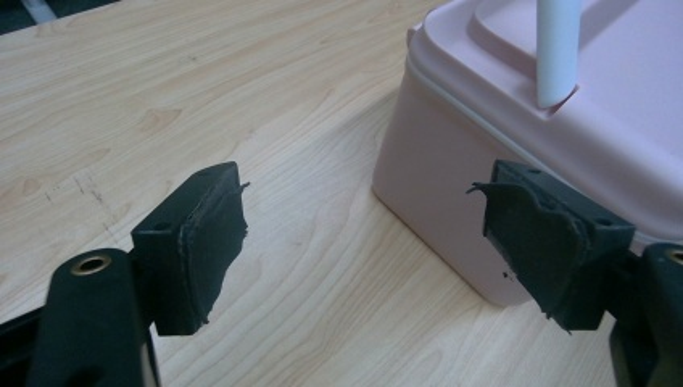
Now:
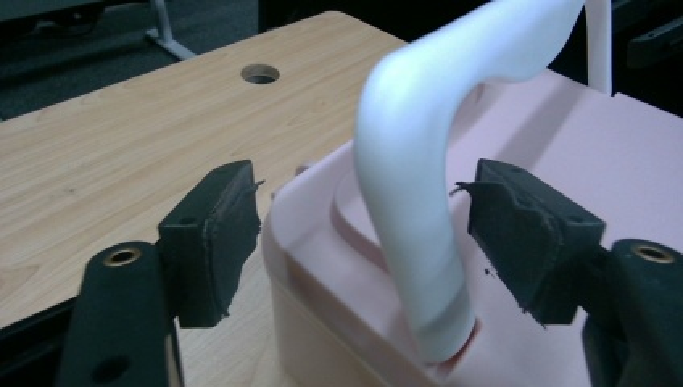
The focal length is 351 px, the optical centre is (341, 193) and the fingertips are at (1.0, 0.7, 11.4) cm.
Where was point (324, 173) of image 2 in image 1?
[462, 4]
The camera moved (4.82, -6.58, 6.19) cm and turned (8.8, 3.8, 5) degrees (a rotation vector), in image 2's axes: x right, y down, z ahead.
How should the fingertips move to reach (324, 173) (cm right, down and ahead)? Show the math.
Match in image 1: (462, 4)
Lens distortion: small
Without the rotation = (462, 4) rotated by (-8.8, -3.8, -5) degrees = (416, 64)
Parallax in y = 64 - 173 = -109 px
Pixels from centre = 64 - 193 = -129 px
Depth = (focal length * move down - pixels from centre * move ahead) / parallax = (351 * (-6.58) - (-129) * 6.19) / (-109) = (-2309.58 - (-798.51)) / (-109) = -1511.07 / (-109) = 13.9 cm
Right of the camera = (x - centre x) * depth / focal length = (324 - 341) * 13.9 / 351 = -0.7 cm
Down from the camera = (y - centre y) * depth / focal length = (173 - 193) * 13.9 / 351 = -0.8 cm
Offset = (right, down, depth) - fingertips = (-0.7, -0.8, 13.9) - (1.0, 0.7, 11.4) = (-1.7, -1.5, 2.5) cm
Would closing now pinch that exact spot? no
